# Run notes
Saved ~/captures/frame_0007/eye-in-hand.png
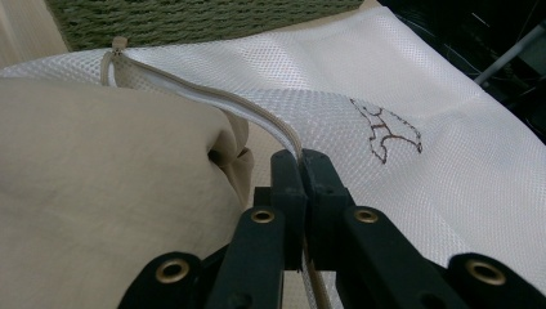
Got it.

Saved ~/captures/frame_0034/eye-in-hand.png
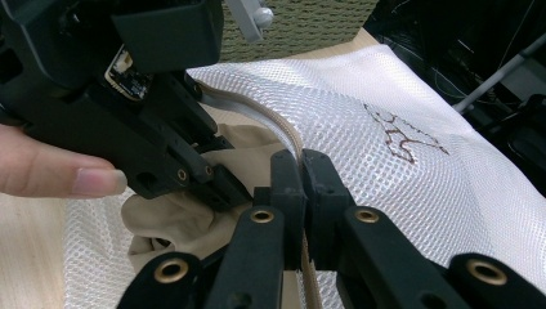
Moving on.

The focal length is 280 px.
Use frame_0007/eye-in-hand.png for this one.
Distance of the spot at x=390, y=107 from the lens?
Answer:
Around 30.7 cm.
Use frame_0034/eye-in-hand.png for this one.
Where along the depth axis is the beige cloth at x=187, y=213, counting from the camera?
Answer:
16.7 cm.
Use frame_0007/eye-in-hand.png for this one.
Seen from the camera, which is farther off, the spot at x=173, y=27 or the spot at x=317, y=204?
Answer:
Looks like the spot at x=173, y=27.
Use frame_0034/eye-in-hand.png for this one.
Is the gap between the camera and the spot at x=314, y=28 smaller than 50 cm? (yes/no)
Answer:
yes
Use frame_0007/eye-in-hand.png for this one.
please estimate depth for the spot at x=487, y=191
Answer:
Its depth is about 28.1 cm.
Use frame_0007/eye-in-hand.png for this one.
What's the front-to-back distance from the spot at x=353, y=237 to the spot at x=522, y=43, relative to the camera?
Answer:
The gap is 114.7 cm.
